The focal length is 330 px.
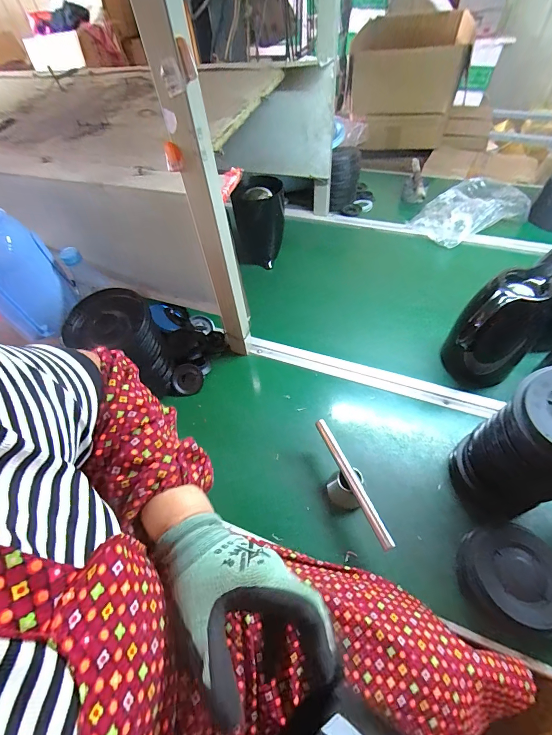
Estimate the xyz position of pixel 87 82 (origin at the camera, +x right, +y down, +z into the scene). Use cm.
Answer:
(-48.5, -73.2, 84.5)

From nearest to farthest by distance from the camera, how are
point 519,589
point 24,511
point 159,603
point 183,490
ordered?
point 24,511 → point 159,603 → point 183,490 → point 519,589

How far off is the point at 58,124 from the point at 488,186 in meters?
1.146

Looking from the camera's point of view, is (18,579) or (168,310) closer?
(18,579)

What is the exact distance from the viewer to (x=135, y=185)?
1.701 feet

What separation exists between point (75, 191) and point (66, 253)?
10.7cm

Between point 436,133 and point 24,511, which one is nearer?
point 24,511

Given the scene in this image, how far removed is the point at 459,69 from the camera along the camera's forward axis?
50.47 inches

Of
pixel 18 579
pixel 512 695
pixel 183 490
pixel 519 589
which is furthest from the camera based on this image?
pixel 519 589

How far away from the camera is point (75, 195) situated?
57.3cm

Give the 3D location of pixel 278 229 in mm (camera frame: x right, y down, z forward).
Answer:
(7, -351, 838)

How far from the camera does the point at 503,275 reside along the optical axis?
1.754 feet

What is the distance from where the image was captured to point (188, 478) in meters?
0.324

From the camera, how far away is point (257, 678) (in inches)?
12.95

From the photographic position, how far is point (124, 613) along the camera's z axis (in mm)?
213

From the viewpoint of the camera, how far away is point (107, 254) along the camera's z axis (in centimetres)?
67.1

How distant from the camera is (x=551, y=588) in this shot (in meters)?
0.402

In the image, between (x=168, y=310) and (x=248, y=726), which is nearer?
(x=248, y=726)

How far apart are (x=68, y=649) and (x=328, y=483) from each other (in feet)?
1.364

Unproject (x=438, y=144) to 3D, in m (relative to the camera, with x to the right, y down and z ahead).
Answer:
(0.738, -1.014, 1.496)

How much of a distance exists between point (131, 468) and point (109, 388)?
0.271ft

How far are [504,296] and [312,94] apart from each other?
663 mm

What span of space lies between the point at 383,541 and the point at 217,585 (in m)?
0.272
